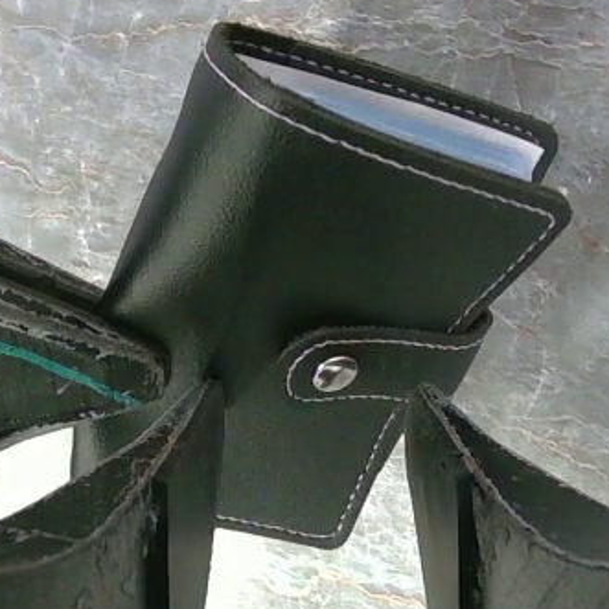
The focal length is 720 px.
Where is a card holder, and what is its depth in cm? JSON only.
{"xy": [339, 214], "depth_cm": 12.2}
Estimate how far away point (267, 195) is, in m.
0.12
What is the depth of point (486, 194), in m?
0.12
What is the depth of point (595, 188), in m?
0.19
